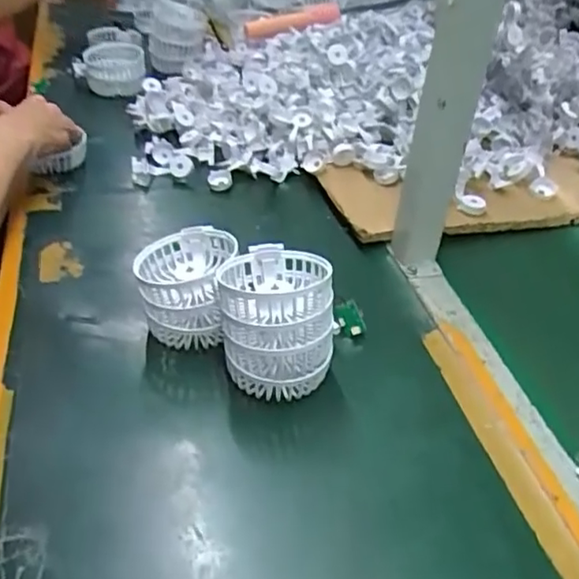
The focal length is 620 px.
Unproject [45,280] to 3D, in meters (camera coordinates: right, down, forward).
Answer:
(-0.239, -0.009, 0.606)

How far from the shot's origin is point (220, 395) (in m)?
0.521

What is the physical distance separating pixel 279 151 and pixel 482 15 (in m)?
0.358

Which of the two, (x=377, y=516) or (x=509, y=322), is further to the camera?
(x=509, y=322)

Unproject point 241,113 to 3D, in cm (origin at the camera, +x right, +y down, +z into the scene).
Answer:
(-6.2, -22.9, 80.9)

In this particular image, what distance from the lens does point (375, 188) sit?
2.427ft

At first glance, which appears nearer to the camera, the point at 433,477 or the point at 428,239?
the point at 433,477

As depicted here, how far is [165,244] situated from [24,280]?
0.150 meters

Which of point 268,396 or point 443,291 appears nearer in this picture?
point 268,396

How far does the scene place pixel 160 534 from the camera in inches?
16.45

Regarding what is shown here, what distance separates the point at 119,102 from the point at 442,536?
0.710 metres

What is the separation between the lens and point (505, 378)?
1.776ft

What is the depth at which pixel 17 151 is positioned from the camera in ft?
2.001

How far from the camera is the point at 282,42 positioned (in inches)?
35.18

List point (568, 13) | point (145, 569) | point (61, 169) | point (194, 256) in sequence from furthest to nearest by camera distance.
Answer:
1. point (568, 13)
2. point (61, 169)
3. point (194, 256)
4. point (145, 569)

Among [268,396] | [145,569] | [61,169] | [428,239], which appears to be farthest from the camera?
[61,169]

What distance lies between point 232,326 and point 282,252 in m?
0.083

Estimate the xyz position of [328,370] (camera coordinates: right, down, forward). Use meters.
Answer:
(0.033, 0.068, 0.519)

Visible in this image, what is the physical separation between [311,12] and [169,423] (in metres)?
0.727

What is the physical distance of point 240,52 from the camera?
0.955 metres

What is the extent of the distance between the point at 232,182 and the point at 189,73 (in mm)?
247

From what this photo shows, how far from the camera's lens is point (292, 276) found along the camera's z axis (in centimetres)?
52.9

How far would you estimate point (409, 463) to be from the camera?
0.463 metres
